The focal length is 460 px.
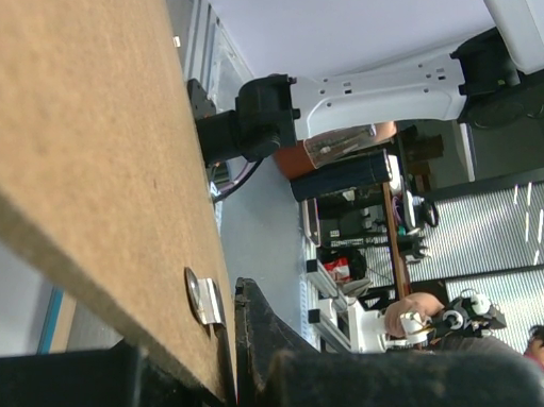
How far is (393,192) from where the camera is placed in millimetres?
3273

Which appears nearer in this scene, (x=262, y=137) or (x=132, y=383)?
(x=132, y=383)

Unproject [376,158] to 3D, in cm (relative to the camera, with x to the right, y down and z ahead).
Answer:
(21.0, -9.0, 95.8)

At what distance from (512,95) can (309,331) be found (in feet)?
1.924

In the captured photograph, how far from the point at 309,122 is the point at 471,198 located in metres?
4.076

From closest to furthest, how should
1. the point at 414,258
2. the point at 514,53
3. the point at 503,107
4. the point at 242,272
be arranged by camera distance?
the point at 514,53
the point at 503,107
the point at 242,272
the point at 414,258

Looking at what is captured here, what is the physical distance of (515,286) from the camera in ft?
12.612

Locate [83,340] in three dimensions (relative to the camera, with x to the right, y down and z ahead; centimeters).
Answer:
(-15.4, 11.2, 36.1)

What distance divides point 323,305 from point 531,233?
3594mm

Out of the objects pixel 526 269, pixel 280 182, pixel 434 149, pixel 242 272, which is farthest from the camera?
pixel 434 149

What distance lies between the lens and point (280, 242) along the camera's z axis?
2.910 feet

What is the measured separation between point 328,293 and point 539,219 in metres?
3.622

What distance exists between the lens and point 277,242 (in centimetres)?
86.9

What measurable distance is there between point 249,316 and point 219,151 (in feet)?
1.665

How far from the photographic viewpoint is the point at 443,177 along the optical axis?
429.9 centimetres

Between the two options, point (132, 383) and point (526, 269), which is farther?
point (526, 269)

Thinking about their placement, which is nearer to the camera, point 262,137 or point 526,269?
point 262,137

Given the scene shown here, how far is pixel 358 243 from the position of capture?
3789 millimetres

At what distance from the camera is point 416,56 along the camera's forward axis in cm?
92.2

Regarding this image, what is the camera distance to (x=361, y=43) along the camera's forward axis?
89.1cm

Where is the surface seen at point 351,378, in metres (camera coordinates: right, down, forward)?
(0.006, 0.013, 0.034)

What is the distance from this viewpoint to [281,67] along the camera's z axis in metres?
0.930

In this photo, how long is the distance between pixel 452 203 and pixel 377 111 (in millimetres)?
4015
